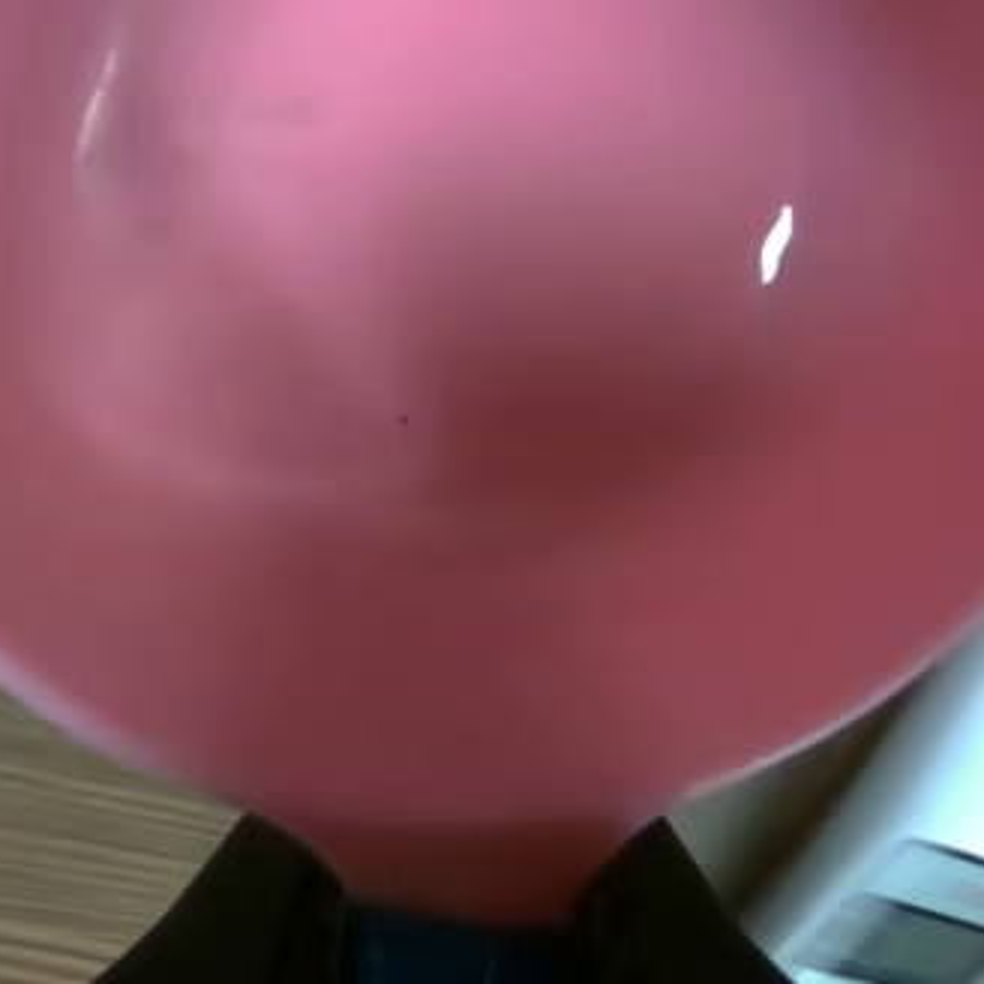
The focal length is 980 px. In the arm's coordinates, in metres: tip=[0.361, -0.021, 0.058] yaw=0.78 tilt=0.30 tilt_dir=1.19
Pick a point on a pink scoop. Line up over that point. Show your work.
Pink scoop: pixel (478, 163)
Going straight down, the gripper lands at: (446, 791)
Offset right in the image ≈ 0.019 m
Offset up in the image ≈ 0.056 m
Image right, in the arm's axes = (cos(yaw), sin(yaw)) = (cos(0.78), sin(0.78)) = (0.711, 0.703)
Image up, in the arm's axes = (-sin(yaw), cos(yaw)) = (-0.703, 0.711)
Move = offset right · image right + offset up · image up = 0.019 · (0.711, 0.703) + 0.056 · (-0.703, 0.711) = (-0.026, 0.053) m
Goal = tip + move = (0.361, -0.021) + (-0.026, 0.053) = (0.335, 0.032) m
Length of the move = √((-0.026)² + 0.053²) = 0.059 m
Lined up before the move (within 0.02 m)? 0.059 ≥ 0.02, so no
